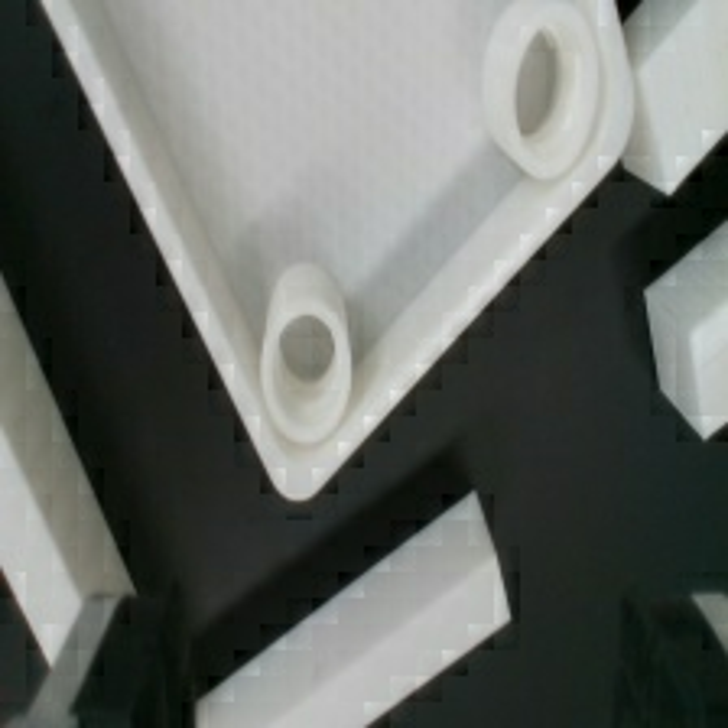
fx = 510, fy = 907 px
Input: What's the depth to pixel column 391, row 508, in m? No need to be exact. Just the number.
Output: 0.24
Input: Along the viewing direction, how far away is the panel seen at column 229, row 164, in m? No need to be exact. Just the number.
Output: 0.19
Input: Tell me the distance from the camera to the white leg seen at column 359, row 635. I need it in m. No need to be exact. Just the number.
Output: 0.22
Input: From where this photo was taken, how far away is pixel column 664, row 385, in m? No need to be exact. Just the number.
Output: 0.23
